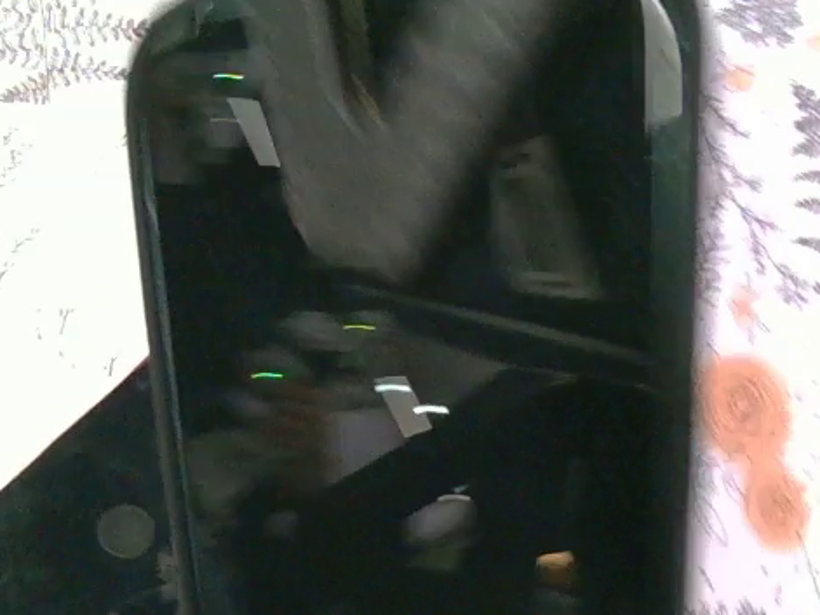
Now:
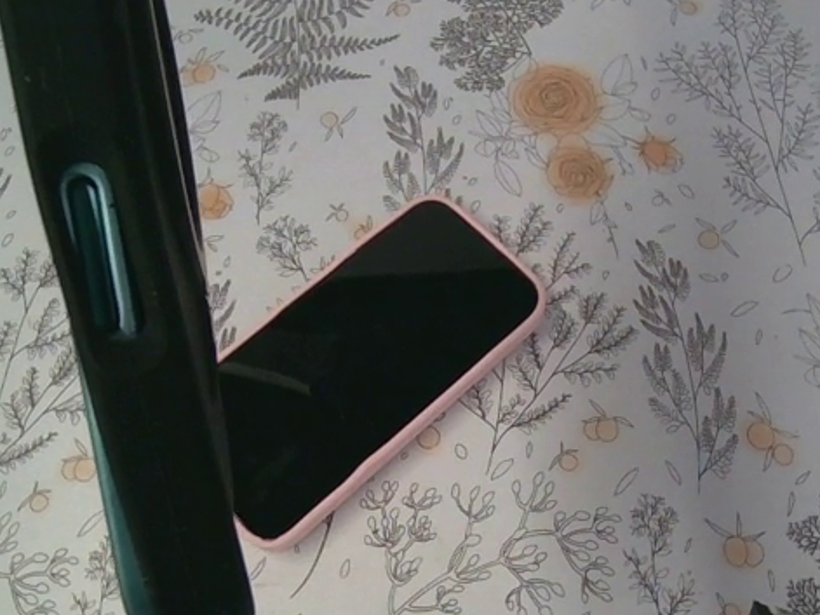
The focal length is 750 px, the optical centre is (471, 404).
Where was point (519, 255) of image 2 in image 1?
hidden
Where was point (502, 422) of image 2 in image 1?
hidden
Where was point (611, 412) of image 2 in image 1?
hidden
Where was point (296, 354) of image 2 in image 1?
[79, 504]
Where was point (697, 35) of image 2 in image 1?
hidden
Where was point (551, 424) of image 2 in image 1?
hidden
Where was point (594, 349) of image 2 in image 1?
hidden
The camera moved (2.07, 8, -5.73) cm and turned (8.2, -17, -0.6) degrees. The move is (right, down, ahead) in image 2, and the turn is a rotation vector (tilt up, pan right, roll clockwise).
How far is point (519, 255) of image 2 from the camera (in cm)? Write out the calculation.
Same point in image 1: hidden, so can't triangulate
Depth by eye ≈ 31.9 cm
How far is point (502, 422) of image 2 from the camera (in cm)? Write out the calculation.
Same point in image 1: hidden, so can't triangulate
Depth by eye ≈ 29.5 cm
